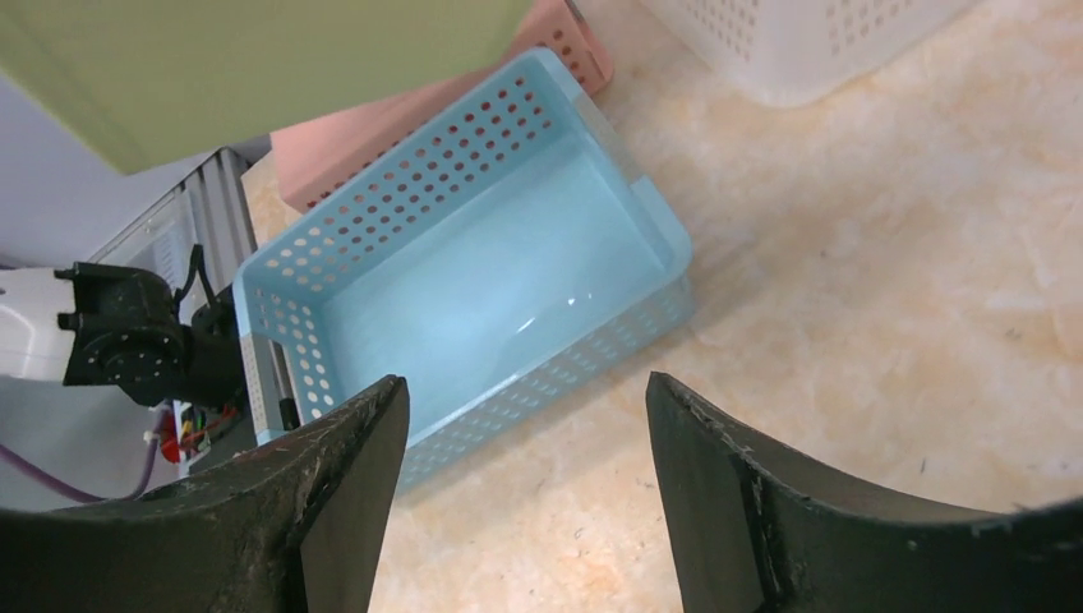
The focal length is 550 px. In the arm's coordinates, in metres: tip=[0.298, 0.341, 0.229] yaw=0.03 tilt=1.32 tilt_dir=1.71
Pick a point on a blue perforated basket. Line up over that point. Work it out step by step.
Blue perforated basket: pixel (475, 275)
Going straight down, the gripper lands at: (665, 481)
Offset right in the picture ≈ -0.135 m
Offset up in the picture ≈ 0.163 m
Picture right, in the arm's axes = (cos(yaw), sin(yaw)) = (cos(0.03), sin(0.03)) = (1.000, 0.030)
Picture up, in the arm's axes = (-sin(yaw), cos(yaw)) = (-0.030, 1.000)
Move = offset right · picture right + offset up · picture up = -0.135 · (1.000, 0.030) + 0.163 · (-0.030, 1.000) = (-0.140, 0.159) m
Goal = tip + move = (0.298, 0.341) + (-0.140, 0.159) = (0.158, 0.500) m
Distance to move = √((-0.140)² + 0.159²) = 0.212 m
Lined up before moving (within 0.02 m)? 0.212 ≥ 0.02, so no
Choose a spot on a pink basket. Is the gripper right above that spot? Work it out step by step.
Pink basket: pixel (328, 147)
Going straight down, the gripper lands at: (665, 481)
Offset right in the picture ≈ -0.227 m
Offset up in the picture ≈ 0.254 m
Picture right, in the arm's axes = (cos(yaw), sin(yaw)) = (cos(0.03), sin(0.03)) = (1.000, 0.030)
Picture up, in the arm's axes = (-sin(yaw), cos(yaw)) = (-0.030, 1.000)
Move = offset right · picture right + offset up · picture up = -0.227 · (1.000, 0.030) + 0.254 · (-0.030, 1.000) = (-0.235, 0.247) m
Goal = tip + move = (0.298, 0.341) + (-0.235, 0.247) = (0.063, 0.588) m
Distance to move = √((-0.235)² + 0.247²) = 0.341 m
Lined up (within 0.02 m)? 0.341 ≥ 0.02, so no
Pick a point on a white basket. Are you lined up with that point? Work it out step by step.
White basket: pixel (791, 47)
Going straight down, the gripper lands at: (665, 481)
Offset right in the picture ≈ 0.113 m
Offset up in the picture ≈ 0.260 m
Picture right, in the arm's axes = (cos(yaw), sin(yaw)) = (cos(0.03), sin(0.03)) = (1.000, 0.030)
Picture up, in the arm's axes = (-sin(yaw), cos(yaw)) = (-0.030, 1.000)
Move = offset right · picture right + offset up · picture up = 0.113 · (1.000, 0.030) + 0.260 · (-0.030, 1.000) = (0.105, 0.263) m
Goal = tip + move = (0.298, 0.341) + (0.105, 0.263) = (0.403, 0.604) m
Distance to move = √(0.105² + 0.263²) = 0.283 m
Lined up (within 0.02 m)? 0.283 ≥ 0.02, so no
